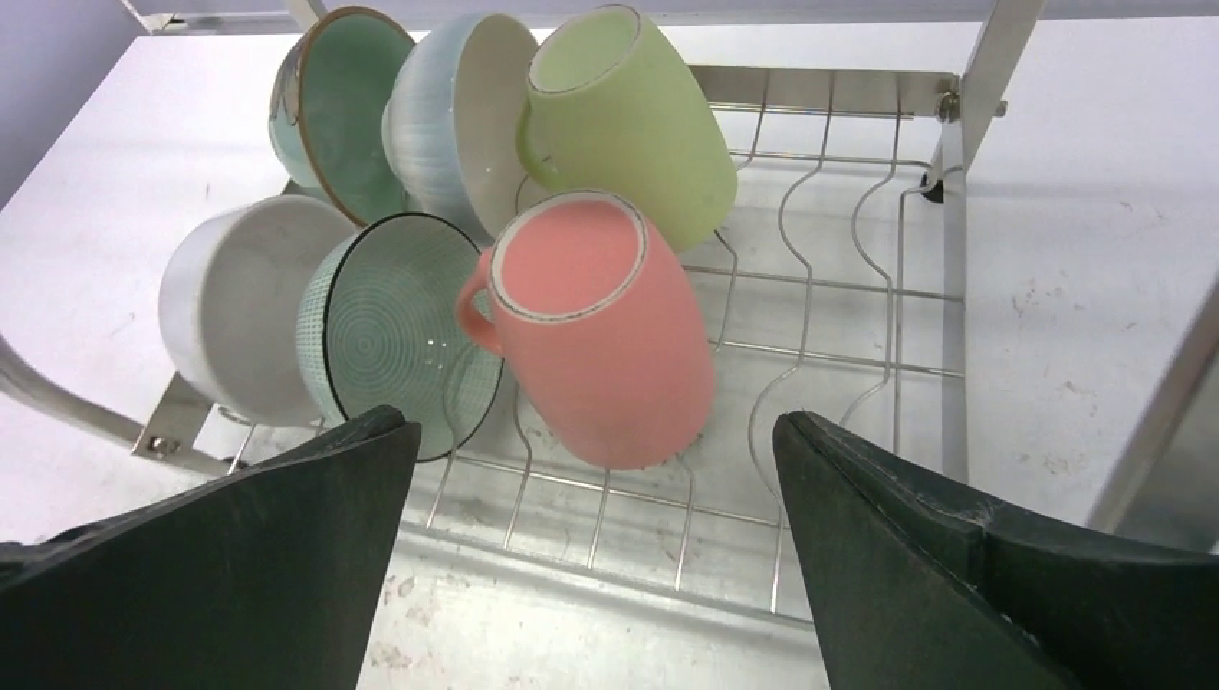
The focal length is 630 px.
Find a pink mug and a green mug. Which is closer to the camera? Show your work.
Pink mug: pixel (594, 331), depth ≈ 20.4 cm
Green mug: pixel (620, 118), depth ≈ 26.6 cm
Comparison: 20.4 < 26.6
Closer: pink mug
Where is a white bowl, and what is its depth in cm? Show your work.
Location: (243, 265)
Endpoints: (229, 408), (269, 199)
Apparent span = √((269 − 229)² + (408 − 199)²) = 213 px
True span ≈ 9.3 cm
Depth = focal length × true span / apparent span = 630 × 9.3 / 213 = 27.5 cm
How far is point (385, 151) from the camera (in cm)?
31.8
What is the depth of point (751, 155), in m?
0.414
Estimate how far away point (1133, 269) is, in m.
0.337
